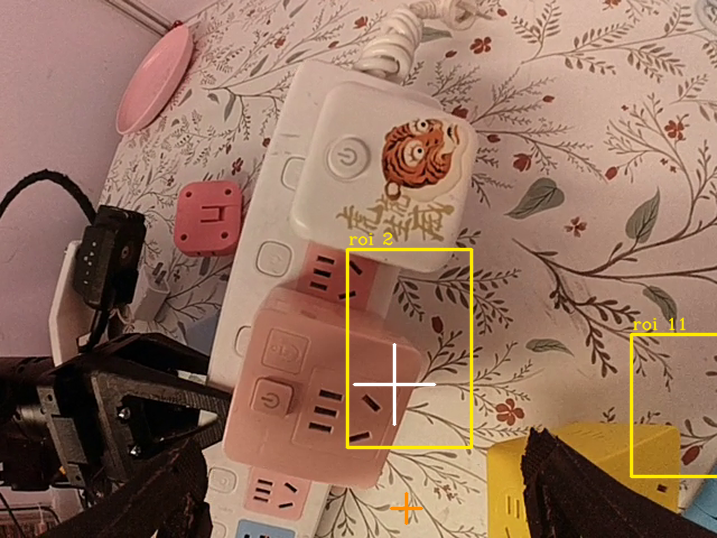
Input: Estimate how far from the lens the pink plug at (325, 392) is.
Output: Around 4.7 in.
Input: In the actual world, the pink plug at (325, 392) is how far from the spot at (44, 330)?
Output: Around 27.6 in.
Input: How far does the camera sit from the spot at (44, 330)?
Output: Around 20.7 in.
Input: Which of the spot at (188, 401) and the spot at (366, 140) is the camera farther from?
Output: The spot at (188, 401).
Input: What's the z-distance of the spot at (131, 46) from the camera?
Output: Around 22.8 in.
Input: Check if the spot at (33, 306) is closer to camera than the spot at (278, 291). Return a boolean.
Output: False
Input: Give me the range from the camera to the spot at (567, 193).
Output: Around 7.3 in.
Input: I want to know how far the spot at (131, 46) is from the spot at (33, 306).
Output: Around 20.9 in.
